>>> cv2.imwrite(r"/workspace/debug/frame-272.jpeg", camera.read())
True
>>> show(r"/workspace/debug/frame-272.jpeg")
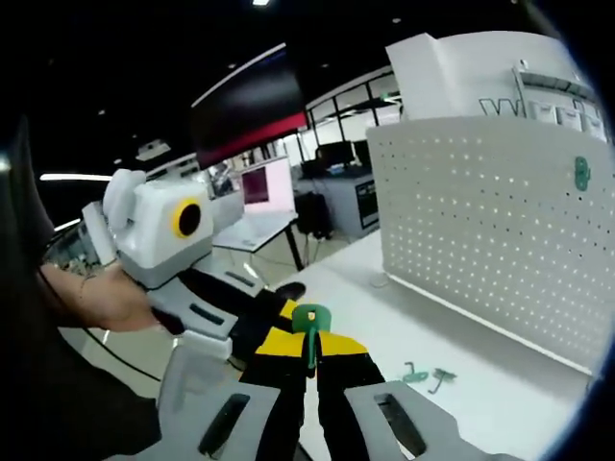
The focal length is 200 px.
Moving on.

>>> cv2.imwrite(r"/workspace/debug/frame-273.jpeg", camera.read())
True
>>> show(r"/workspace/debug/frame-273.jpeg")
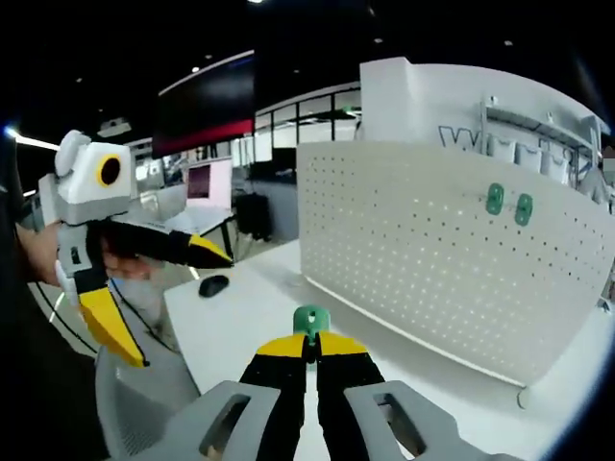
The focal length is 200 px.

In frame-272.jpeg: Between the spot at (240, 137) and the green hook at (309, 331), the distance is 75.2 centimetres.
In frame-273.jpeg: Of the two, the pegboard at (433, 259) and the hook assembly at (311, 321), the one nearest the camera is the hook assembly.
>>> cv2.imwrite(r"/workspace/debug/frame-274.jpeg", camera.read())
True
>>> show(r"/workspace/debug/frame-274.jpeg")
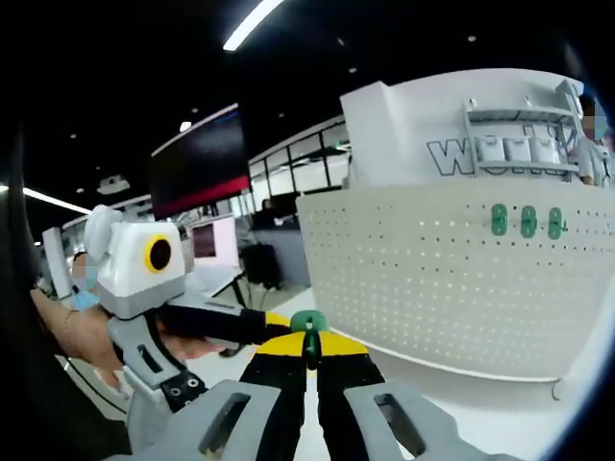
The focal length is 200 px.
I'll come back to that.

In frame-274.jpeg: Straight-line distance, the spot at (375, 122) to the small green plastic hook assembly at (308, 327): 286.1 centimetres.
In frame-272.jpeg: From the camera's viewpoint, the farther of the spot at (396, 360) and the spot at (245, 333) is the spot at (396, 360).
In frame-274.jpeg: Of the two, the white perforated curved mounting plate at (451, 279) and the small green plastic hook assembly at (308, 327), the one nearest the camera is the small green plastic hook assembly.
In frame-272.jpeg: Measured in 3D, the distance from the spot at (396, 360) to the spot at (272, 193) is 73.8 centimetres.
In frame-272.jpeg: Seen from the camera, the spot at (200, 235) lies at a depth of 13.7 centimetres.
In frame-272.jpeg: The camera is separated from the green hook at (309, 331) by 11.4 centimetres.
